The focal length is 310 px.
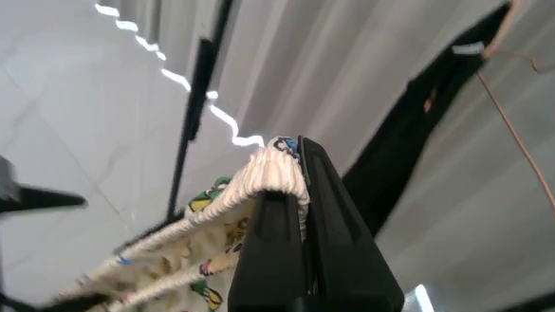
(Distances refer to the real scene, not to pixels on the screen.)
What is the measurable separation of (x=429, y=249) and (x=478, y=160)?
0.351 meters

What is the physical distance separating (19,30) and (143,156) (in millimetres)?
940

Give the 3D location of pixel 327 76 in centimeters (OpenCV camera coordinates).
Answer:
(16.7, -26.6, 103.2)

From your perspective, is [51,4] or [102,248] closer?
[102,248]

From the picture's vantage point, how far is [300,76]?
110.1 cm

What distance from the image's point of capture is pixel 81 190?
105.1 centimetres

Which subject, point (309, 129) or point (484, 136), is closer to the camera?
point (484, 136)

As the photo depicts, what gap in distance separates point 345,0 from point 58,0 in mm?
1679

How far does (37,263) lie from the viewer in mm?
872

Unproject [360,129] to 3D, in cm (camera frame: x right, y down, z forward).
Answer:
(27.5, -8.8, 102.5)

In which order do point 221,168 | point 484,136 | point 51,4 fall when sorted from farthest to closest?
point 51,4, point 221,168, point 484,136

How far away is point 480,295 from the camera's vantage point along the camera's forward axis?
0.969 metres

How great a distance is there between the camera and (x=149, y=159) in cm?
122.7

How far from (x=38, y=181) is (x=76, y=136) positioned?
23.0cm

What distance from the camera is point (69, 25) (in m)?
1.573

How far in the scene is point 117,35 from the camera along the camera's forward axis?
5.428ft

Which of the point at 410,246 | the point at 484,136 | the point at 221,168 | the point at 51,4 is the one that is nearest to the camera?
the point at 484,136

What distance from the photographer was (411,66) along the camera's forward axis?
0.850 meters

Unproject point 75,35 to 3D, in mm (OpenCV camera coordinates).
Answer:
(-1041, -621, 1543)

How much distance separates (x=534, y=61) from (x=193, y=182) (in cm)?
110.5

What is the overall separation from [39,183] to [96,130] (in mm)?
297

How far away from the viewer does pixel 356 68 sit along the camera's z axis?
37.51 inches

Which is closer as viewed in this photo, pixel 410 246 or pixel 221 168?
pixel 410 246
